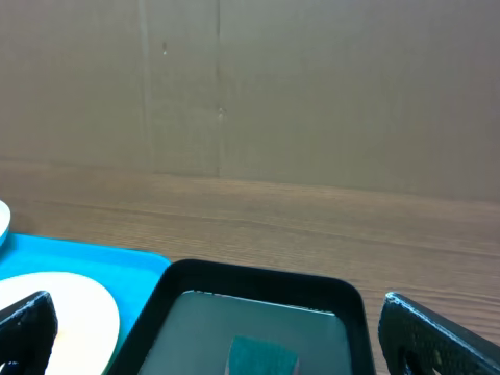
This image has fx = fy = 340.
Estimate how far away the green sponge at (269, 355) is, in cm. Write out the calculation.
Physical size ≈ 5.2 cm
Opposite edges: (229, 355), (297, 355)
Size in pixels = 297 - 229 = 68 px
Depth = focal length * physical size / size in pixels = 340 * 5.2 / 68 = 26.0 cm
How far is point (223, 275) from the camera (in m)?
0.347
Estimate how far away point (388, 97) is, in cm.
53.1
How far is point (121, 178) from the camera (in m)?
0.662
